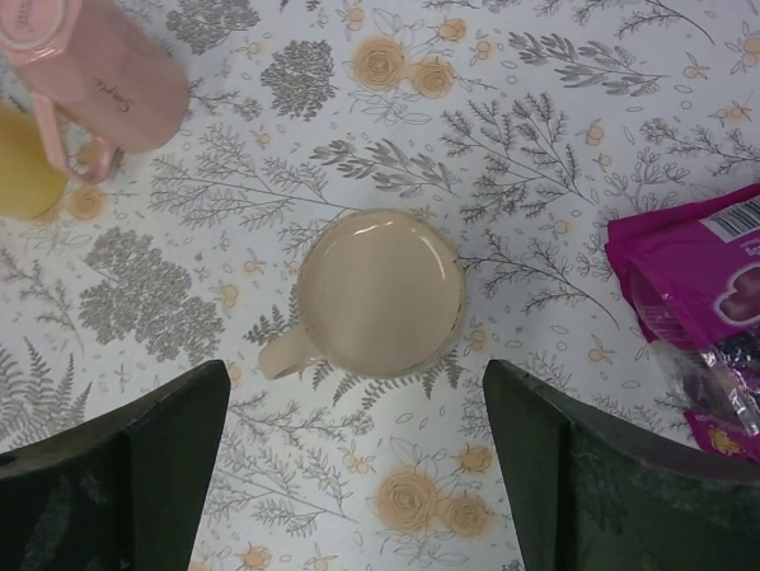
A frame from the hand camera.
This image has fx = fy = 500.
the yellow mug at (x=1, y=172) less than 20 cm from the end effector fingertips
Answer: No.
